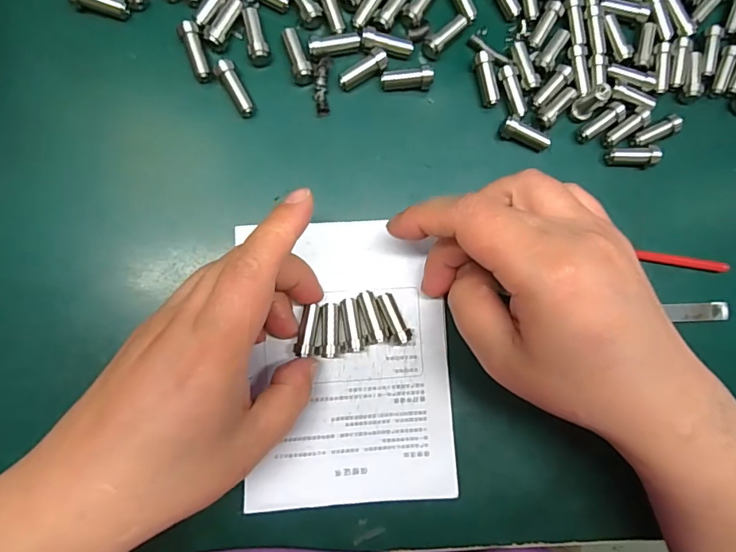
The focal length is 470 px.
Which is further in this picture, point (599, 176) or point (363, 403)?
point (599, 176)

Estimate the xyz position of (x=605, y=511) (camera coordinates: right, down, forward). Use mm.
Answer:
(124, 123, 238)

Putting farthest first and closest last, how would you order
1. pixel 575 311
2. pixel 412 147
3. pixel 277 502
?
pixel 412 147, pixel 277 502, pixel 575 311

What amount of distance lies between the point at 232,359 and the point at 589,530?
0.205m

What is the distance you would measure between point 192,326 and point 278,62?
0.152 metres

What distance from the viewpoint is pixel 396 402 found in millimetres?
238

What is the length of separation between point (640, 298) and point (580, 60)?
5.85 inches

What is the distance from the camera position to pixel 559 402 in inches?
7.07

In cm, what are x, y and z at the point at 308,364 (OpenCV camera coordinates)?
(-2.8, 4.2, 22.2)

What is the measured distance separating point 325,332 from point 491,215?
10.2cm

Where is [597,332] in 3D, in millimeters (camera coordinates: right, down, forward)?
(83, 20, 166)

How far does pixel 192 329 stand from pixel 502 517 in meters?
0.183

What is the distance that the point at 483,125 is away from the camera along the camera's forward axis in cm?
25.9

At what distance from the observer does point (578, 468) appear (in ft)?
0.792

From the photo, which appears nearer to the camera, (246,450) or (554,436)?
(246,450)

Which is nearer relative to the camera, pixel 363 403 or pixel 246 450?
pixel 246 450

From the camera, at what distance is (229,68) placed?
0.241 meters

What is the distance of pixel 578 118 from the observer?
0.259m

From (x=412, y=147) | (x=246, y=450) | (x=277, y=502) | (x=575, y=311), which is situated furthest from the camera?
(x=412, y=147)

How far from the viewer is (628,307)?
6.69 inches

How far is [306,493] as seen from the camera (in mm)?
229

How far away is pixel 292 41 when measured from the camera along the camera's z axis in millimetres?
245

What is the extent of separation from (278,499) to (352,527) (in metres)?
0.040
